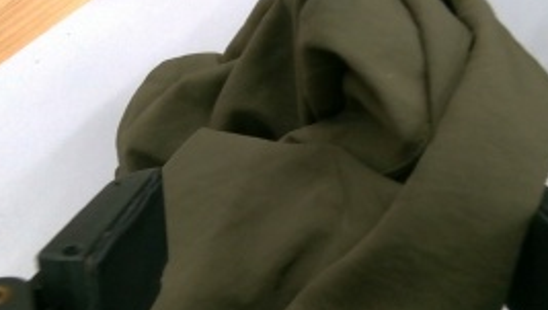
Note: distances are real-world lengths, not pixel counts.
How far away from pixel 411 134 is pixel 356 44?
2.3 cm

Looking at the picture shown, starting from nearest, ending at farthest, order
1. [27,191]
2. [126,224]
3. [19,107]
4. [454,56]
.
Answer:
1. [126,224]
2. [454,56]
3. [27,191]
4. [19,107]

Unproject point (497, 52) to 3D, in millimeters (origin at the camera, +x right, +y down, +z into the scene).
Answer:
(46, -21, 93)

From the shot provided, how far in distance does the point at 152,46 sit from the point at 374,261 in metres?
0.296

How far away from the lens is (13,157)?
28.9 cm

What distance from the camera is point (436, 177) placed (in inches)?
3.25

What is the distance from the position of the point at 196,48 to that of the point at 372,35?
261mm

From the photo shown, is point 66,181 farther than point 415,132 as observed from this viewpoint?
Yes

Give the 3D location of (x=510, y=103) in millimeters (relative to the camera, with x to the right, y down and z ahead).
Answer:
(46, -10, 87)

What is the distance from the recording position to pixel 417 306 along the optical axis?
0.267 feet

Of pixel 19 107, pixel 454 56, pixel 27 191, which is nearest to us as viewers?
pixel 454 56

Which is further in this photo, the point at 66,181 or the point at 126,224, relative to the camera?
the point at 66,181

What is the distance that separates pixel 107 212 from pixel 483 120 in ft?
0.235

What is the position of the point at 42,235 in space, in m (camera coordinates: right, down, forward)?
(-0.141, 0.049, 0.266)

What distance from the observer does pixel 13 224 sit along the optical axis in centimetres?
26.8

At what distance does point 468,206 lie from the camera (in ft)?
0.263

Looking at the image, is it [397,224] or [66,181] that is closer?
[397,224]

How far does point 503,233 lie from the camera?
80 mm

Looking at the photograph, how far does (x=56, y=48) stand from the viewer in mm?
332

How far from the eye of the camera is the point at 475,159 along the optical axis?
8.2cm

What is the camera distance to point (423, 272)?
3.19 inches
